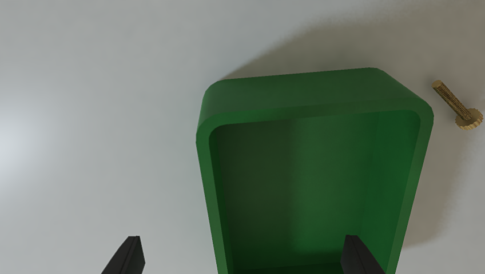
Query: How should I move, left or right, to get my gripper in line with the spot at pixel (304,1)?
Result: right
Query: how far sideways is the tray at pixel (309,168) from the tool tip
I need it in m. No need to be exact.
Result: 0.05 m right
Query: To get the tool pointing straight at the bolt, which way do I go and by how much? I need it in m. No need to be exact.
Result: 0.14 m right / 0.03 m up
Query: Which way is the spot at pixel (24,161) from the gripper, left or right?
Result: left
